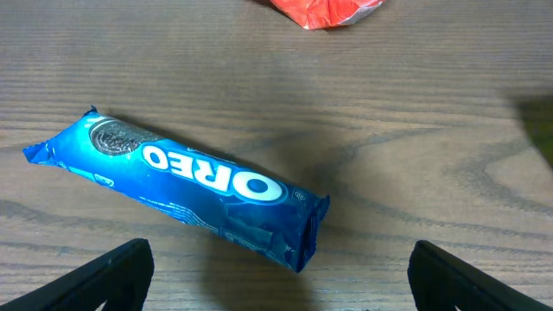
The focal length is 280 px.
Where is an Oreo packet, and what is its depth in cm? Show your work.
Location: (263, 212)
Edge pixels: (62, 131), (315, 235)
Size in pixels = √((315 − 62)² + (235 − 131)²) = 274 px
Actual size ≈ 16.8 cm
Distance from the camera = focal length × actual size / size in pixels = 280 × 16.8 / 274 = 17.2 cm
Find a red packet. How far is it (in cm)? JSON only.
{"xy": [317, 14], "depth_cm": 23.8}
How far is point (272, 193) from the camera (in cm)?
16.3
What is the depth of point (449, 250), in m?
0.186
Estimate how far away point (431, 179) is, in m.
0.202
